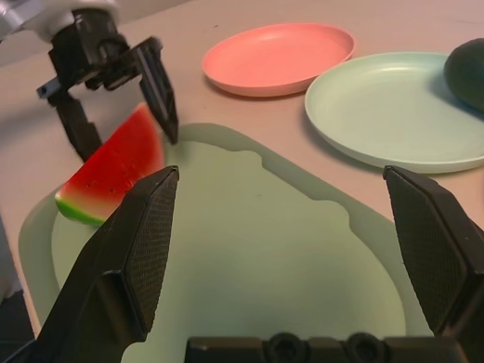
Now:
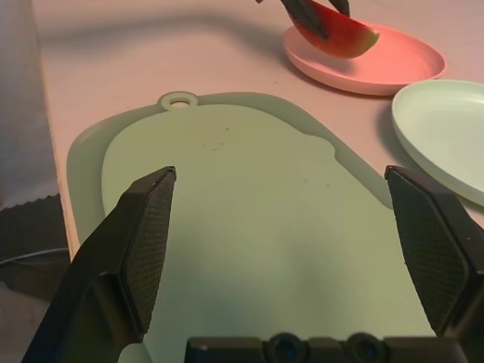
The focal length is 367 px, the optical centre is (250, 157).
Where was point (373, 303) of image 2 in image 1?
[309, 295]
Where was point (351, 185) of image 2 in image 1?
[281, 188]
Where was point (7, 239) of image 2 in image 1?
[25, 321]
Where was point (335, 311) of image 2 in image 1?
[275, 313]
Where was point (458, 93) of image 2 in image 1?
[371, 67]
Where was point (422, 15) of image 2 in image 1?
out of view
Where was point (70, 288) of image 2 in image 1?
on the gripper
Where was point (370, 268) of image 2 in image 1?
[304, 263]
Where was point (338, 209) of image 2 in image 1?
[271, 215]
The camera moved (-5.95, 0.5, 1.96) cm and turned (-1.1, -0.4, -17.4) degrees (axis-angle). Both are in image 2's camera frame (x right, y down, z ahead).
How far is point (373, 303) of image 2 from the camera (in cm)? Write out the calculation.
Match in image 1: (309, 295)
Lens distortion: small
Without the rotation = (309, 295) rotated by (1.1, 0.4, 17.4) degrees = (269, 299)
Parallax in x = 269 − 373 = -104 px
Pixels from centre = 269 − 250 = 19 px
Depth = (focal length × move right − pixels from centre × move ahead) / parallax = (367 × (-5.95) − 19 × 1.96) / (-104) = (-2183.65 − 37.24) / (-104) = -2220.89 / (-104) = 21.4 cm
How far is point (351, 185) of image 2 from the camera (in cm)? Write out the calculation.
Match in image 1: (281, 188)
Lens distortion: small
Without the rotation = (281, 188) rotated by (1.1, 0.4, 17.4) degrees = (274, 189)
Parallax in x = 274 − 351 = -77 px
Pixels from centre = 274 − 250 = 24 px
Depth = (focal length × move right − pixels from centre × move ahead) / parallax = (367 × (-5.95) − 24 × 1.96) / (-77) = (-2183.65 − 47.04) / (-77) = -2230.69 / (-77) = 29.0 cm
